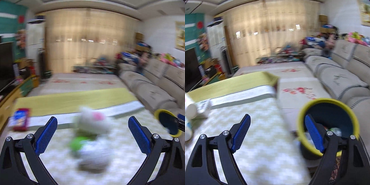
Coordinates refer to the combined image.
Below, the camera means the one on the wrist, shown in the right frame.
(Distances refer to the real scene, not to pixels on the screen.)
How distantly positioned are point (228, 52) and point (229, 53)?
6.6cm

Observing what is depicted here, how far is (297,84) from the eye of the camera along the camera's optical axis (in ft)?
4.320

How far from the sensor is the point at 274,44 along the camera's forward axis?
2.471 meters

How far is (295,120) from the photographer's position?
0.806 meters

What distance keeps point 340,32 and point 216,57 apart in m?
3.318

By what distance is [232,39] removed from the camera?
2160 millimetres

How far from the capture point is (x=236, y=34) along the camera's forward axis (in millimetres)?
2075

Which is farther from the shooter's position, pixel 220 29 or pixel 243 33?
pixel 243 33

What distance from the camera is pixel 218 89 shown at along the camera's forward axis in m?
0.344

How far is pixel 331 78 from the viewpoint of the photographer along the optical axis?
0.941 metres

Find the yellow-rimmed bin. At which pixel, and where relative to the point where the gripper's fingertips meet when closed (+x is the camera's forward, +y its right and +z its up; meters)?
(328, 100), offset (0.176, 0.202, 0.006)

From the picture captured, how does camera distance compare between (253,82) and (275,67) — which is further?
(275,67)

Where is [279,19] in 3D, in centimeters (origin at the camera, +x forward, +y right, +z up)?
(191.2, 6.8, 217.0)

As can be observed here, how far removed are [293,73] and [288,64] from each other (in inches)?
24.02

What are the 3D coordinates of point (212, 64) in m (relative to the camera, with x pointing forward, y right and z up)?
(1.730, -1.690, 0.735)

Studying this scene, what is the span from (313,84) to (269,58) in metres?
1.677

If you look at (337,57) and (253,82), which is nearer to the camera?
(253,82)

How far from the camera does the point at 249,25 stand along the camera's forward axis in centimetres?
199.6
